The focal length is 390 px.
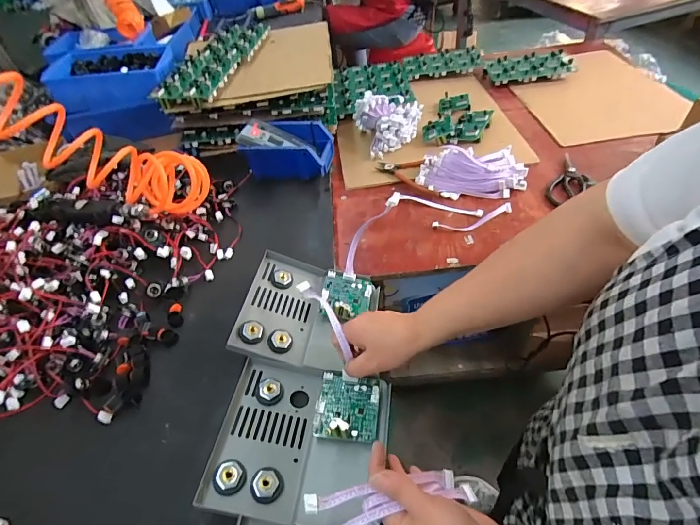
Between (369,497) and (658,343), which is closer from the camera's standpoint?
(658,343)

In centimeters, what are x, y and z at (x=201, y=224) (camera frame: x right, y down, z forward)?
(-25.3, -6.4, 66.6)

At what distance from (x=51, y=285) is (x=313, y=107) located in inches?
22.07

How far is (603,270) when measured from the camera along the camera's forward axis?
1.043 ft

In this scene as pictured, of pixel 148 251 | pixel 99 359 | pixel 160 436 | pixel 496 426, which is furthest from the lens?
pixel 496 426

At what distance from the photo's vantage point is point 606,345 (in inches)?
9.01

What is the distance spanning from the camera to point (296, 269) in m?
0.57

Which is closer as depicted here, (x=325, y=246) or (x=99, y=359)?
(x=99, y=359)

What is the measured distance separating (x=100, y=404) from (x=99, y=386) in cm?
2.2

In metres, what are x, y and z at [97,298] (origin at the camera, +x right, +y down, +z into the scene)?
(-0.337, 0.048, 0.522)

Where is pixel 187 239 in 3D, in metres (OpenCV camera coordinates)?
(-0.272, -0.038, 0.653)

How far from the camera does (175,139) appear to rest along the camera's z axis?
0.89m

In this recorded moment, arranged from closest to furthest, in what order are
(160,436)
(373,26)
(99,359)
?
(160,436)
(99,359)
(373,26)

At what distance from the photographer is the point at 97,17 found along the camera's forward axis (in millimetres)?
1164

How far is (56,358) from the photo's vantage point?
0.51 metres

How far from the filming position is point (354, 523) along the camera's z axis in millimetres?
314

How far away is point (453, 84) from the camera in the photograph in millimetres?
1013

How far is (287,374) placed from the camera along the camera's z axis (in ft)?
1.53

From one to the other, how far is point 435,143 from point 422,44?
1548mm

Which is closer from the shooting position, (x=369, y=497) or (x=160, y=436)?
(x=369, y=497)

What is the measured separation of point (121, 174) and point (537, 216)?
2.532 ft

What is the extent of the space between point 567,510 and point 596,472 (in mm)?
35

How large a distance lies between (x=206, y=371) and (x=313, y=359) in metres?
0.16
